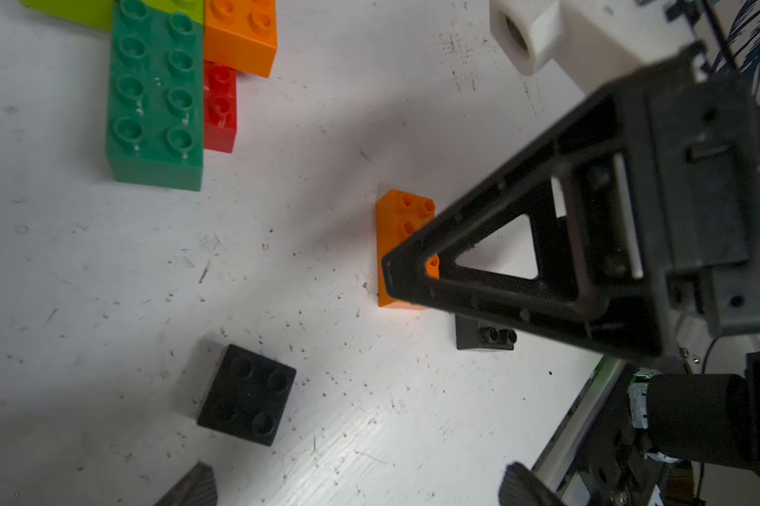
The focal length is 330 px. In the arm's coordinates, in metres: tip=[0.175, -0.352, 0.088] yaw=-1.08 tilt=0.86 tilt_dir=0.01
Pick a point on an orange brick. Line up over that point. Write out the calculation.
Orange brick: pixel (240, 41)
Where the gripper would land: (280, 442)
Error right in the image ≈ -0.039 m
Error up in the image ≈ 0.167 m
Image right, in the arm's axes = (cos(yaw), sin(yaw)) = (cos(-1.08), sin(-1.08)) = (0.471, -0.882)
Image up, in the arm's axes = (-sin(yaw), cos(yaw)) = (0.882, 0.471)
Move = error right * image right + error up * image up = -0.039 * (0.471, -0.882) + 0.167 * (0.882, 0.471) = (0.129, 0.113) m
Goal = tip + move = (0.175, -0.352) + (0.129, 0.113) = (0.304, -0.239) m
Length of the move = sqrt(0.129^2 + 0.113^2) = 0.171 m
Lined up to begin with (within 0.02 m)? 0.171 >= 0.02, so no
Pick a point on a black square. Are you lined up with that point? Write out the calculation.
Black square: pixel (244, 406)
Where the gripper would land: (280, 442)
Error right in the image ≈ -0.022 m
Error up in the image ≈ 0.016 m
Image right, in the arm's axes = (cos(yaw), sin(yaw)) = (cos(-1.08), sin(-1.08)) = (0.471, -0.882)
Image up, in the arm's axes = (-sin(yaw), cos(yaw)) = (0.882, 0.471)
Move = error right * image right + error up * image up = -0.022 * (0.471, -0.882) + 0.016 * (0.882, 0.471) = (0.004, 0.027) m
Goal = tip + move = (0.175, -0.352) + (0.004, 0.027) = (0.179, -0.325) m
Length of the move = sqrt(0.004^2 + 0.027^2) = 0.027 m
Lined up (within 0.02 m)? 0.027 >= 0.02, so no
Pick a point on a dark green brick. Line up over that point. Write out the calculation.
Dark green brick: pixel (155, 103)
Where the gripper would land: (280, 442)
Error right in the image ≈ -0.067 m
Error up in the image ≈ 0.122 m
Image right, in the arm's axes = (cos(yaw), sin(yaw)) = (cos(-1.08), sin(-1.08)) = (0.471, -0.882)
Image up, in the arm's axes = (-sin(yaw), cos(yaw)) = (0.882, 0.471)
Move = error right * image right + error up * image up = -0.067 * (0.471, -0.882) + 0.122 * (0.882, 0.471) = (0.076, 0.117) m
Goal = tip + move = (0.175, -0.352) + (0.076, 0.117) = (0.251, -0.235) m
Length of the move = sqrt(0.076^2 + 0.117^2) = 0.140 m
Lined up to begin with (within 0.02 m)? 0.140 >= 0.02, so no
